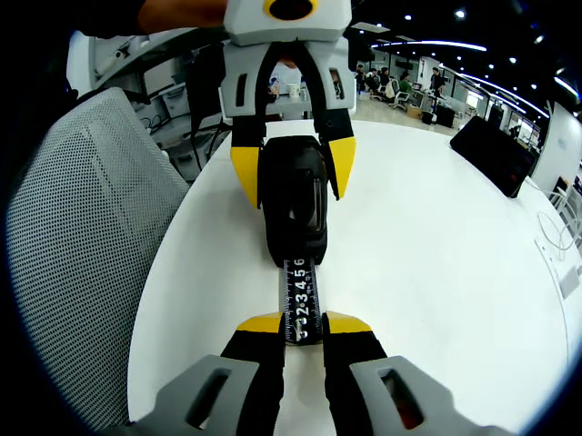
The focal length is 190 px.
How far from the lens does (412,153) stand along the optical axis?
30.9 centimetres

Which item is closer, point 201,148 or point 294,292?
point 294,292

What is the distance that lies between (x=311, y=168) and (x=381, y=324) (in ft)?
0.39

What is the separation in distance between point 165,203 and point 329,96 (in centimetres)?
22.8

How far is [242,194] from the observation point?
226mm

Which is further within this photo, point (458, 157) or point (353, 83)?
point (458, 157)

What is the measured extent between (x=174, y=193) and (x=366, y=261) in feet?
0.83

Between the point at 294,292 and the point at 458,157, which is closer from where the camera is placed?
the point at 294,292

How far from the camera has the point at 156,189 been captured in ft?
0.65

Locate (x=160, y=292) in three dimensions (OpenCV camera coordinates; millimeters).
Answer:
(-125, 64, 134)

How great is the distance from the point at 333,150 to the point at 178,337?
0.18 m

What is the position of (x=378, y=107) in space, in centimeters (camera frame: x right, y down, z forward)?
(180.6, -259.1, 350.9)

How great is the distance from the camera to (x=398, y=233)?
17.4cm

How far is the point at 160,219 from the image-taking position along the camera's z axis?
19.9cm

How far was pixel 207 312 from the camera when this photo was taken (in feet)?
0.41

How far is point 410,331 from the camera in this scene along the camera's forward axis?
0.11m

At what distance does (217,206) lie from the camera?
0.21 meters
